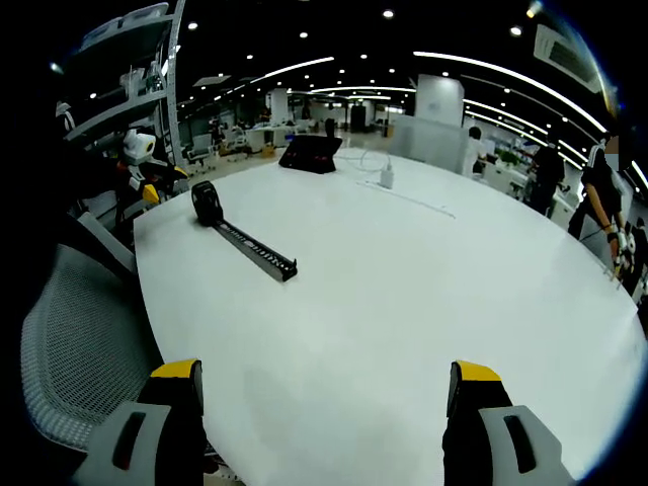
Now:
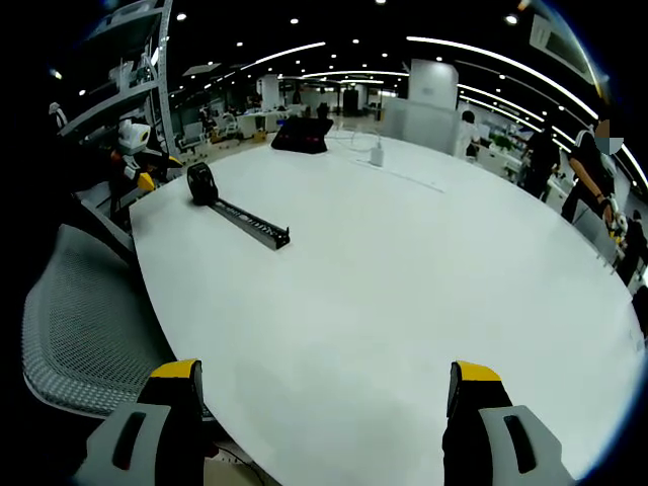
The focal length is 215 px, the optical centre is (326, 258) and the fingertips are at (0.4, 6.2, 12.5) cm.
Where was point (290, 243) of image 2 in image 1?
[297, 275]
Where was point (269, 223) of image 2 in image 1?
[276, 252]
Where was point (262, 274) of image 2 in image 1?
[267, 304]
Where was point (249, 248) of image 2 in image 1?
[254, 277]
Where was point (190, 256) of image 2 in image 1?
[193, 281]
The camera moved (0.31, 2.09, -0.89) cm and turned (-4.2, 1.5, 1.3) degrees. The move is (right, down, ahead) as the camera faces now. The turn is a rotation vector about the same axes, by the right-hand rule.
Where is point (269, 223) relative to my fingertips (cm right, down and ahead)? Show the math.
Same point in image 1: (276, 252)
Lens distortion: too large to triangulate
Depth ≈ 30.1 cm
Right of the camera ≈ -8.3 cm
Down from the camera ≈ -5.1 cm
Offset = (right, down, depth) - fingertips = (-8.3, -5.1, 30.1) - (0.4, 6.2, 12.5) = (-8.7, -11.3, 17.6) cm
Between the fingers? no
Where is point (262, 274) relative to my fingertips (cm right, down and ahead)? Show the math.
Same point in image 1: (267, 304)
Lens distortion: too large to triangulate
Depth ≈ 24.5 cm
Right of the camera ≈ -7.6 cm
Down from the camera ≈ 1.9 cm
Offset = (right, down, depth) - fingertips = (-7.6, 1.9, 24.5) - (0.4, 6.2, 12.5) = (-8.0, -4.3, 12.0) cm
Between the fingers? no
